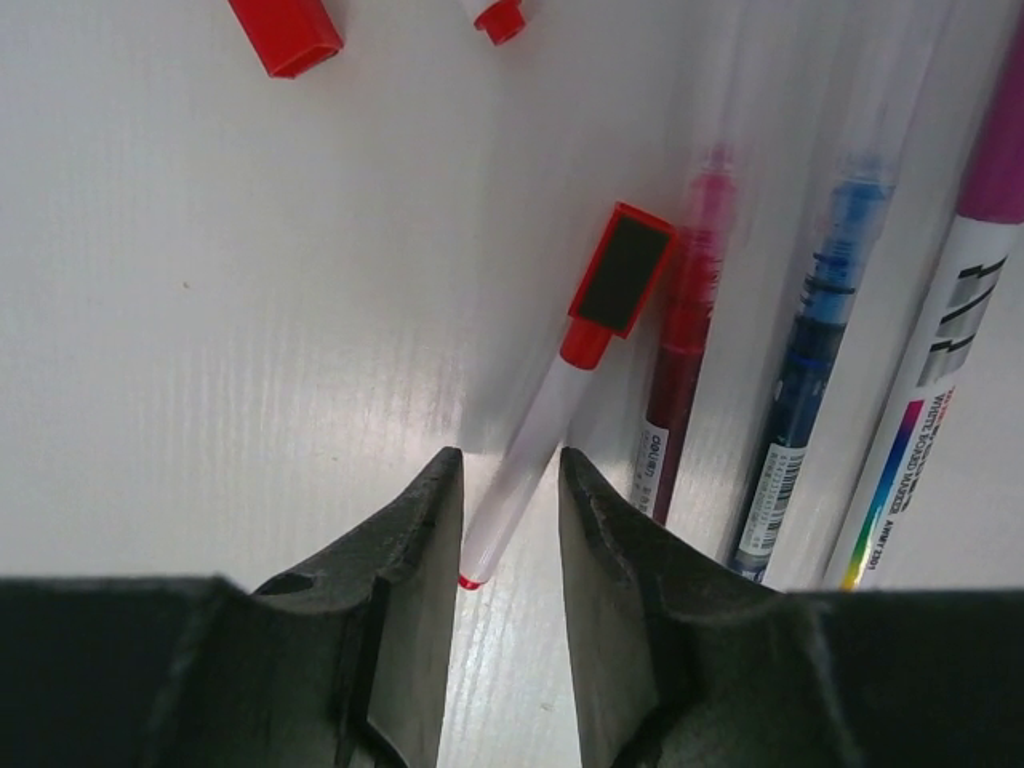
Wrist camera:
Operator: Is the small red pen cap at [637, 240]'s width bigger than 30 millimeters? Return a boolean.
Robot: False
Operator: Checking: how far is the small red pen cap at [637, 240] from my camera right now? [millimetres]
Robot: 119 millimeters
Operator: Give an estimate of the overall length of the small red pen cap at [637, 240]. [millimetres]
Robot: 35 millimeters
